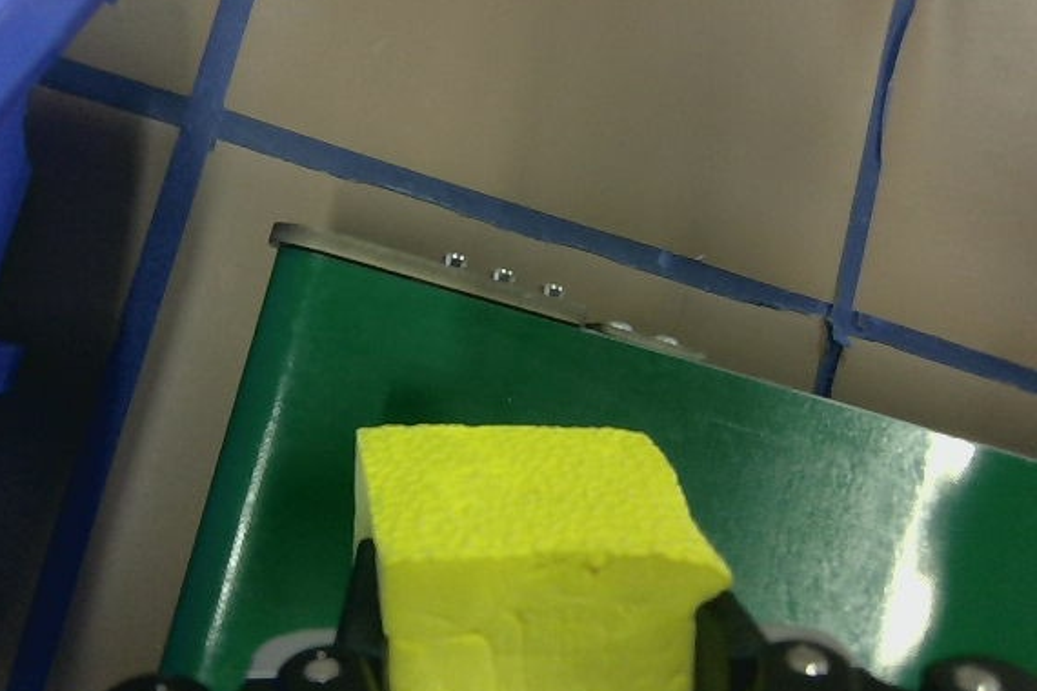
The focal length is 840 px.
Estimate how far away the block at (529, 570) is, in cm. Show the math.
Physical size ≈ 5.5 cm
Endpoints: (375, 570), (728, 570)
Apparent size = 728 − 375 = 353 px
Distance from the camera = focal length × physical size ÷ apparent size = 840 × 5.5 ÷ 353 = 13.1 cm
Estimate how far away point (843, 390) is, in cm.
31.8
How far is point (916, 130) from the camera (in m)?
0.332
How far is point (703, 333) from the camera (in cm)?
30.4
